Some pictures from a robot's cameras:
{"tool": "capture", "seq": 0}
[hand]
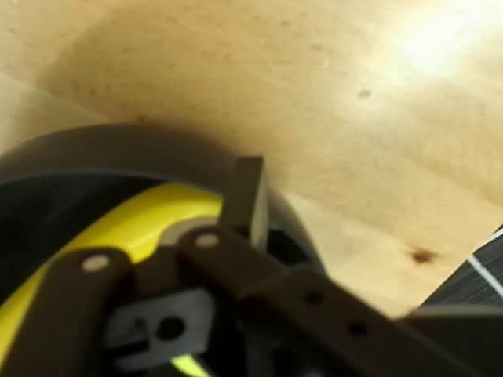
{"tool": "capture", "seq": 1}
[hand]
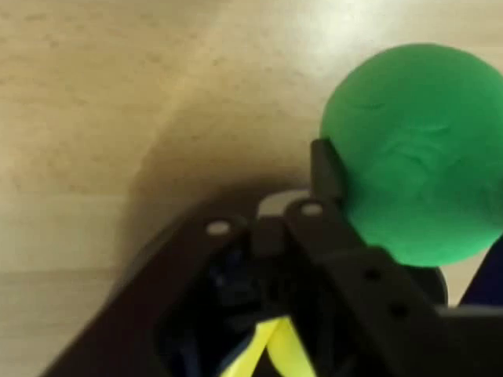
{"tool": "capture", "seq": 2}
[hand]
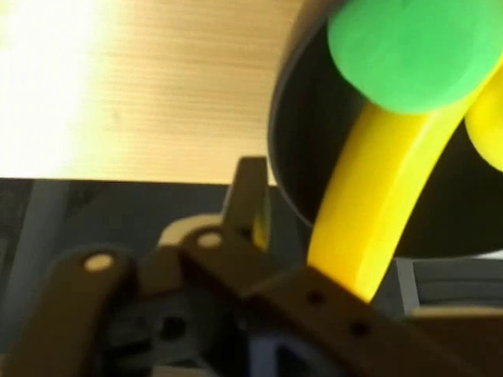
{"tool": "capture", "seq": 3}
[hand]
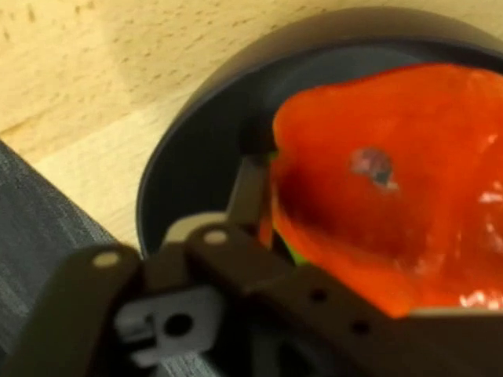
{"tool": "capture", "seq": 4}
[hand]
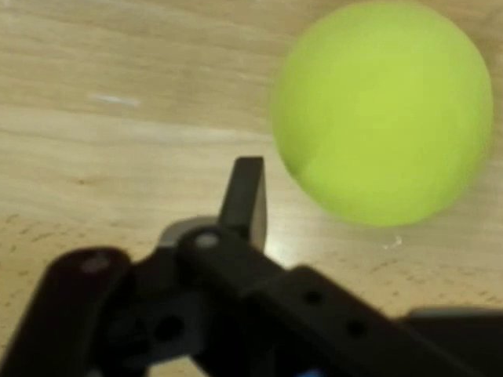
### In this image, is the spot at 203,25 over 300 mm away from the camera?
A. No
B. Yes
A.

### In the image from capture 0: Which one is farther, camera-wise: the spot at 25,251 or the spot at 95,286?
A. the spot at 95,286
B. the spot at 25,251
B.

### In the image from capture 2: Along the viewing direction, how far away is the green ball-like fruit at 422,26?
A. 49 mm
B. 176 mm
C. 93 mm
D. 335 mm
B.

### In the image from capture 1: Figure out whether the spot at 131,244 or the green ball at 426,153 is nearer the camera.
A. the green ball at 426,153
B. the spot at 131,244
A.

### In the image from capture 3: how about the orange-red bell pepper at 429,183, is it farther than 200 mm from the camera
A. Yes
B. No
B.

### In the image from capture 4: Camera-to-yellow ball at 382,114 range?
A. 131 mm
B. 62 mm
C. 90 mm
A.

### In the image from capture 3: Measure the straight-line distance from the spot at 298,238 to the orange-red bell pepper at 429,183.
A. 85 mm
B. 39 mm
B.

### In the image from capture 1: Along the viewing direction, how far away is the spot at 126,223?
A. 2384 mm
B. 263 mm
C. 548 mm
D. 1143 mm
B.

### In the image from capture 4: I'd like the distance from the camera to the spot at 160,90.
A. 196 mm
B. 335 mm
A.

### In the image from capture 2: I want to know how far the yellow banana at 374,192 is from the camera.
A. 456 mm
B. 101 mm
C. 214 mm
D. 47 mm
C.

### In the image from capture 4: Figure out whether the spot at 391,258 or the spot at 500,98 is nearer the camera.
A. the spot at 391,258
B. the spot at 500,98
B.

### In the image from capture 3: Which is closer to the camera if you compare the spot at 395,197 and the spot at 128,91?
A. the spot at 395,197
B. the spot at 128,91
A.

